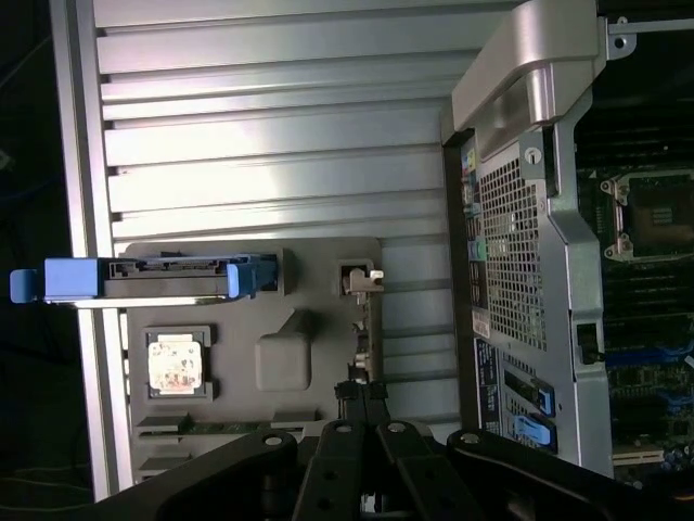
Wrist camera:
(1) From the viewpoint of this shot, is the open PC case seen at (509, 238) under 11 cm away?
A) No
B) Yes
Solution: A
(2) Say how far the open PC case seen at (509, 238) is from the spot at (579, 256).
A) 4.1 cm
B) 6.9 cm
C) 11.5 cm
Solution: B
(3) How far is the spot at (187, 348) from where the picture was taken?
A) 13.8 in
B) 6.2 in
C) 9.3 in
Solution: A
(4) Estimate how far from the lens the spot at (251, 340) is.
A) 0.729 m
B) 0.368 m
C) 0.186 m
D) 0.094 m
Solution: B
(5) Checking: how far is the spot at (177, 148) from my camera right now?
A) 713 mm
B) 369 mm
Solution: B
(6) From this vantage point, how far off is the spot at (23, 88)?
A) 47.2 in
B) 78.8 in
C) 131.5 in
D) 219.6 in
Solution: A
